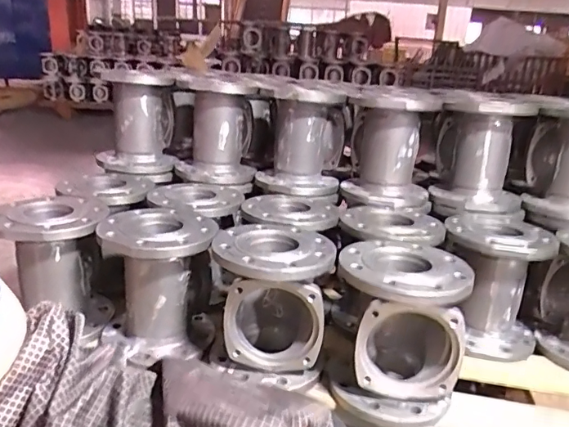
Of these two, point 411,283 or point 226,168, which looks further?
point 226,168

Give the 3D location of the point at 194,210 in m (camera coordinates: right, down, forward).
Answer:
(-0.165, -0.005, 0.886)

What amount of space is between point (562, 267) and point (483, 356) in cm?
22.8

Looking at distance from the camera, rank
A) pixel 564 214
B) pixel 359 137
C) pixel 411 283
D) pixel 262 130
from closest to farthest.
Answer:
pixel 411 283 < pixel 564 214 < pixel 359 137 < pixel 262 130

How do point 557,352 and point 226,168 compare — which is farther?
point 226,168

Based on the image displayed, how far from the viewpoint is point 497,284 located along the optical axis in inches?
34.87

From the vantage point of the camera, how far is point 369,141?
1.06m

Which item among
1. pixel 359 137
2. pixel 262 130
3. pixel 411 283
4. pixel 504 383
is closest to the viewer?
pixel 411 283

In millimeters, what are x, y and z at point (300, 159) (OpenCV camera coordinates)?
(34, -117, 1039)

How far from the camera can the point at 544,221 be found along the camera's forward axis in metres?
0.93

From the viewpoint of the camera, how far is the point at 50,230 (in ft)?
2.46

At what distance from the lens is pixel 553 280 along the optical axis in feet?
3.05

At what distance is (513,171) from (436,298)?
28.19 inches

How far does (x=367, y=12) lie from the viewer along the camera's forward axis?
267.1 cm

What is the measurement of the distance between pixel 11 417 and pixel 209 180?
32.51 inches

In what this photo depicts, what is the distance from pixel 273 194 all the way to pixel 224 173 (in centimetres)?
14.8

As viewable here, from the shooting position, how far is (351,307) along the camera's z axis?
0.97m

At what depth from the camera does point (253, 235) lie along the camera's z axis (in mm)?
791

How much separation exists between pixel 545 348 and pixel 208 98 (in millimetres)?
810

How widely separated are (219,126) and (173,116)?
0.21 metres

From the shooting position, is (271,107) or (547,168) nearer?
(547,168)

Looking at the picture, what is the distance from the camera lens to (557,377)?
2.732 feet

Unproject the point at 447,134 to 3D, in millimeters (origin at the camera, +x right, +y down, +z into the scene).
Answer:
(354, -171, 1045)
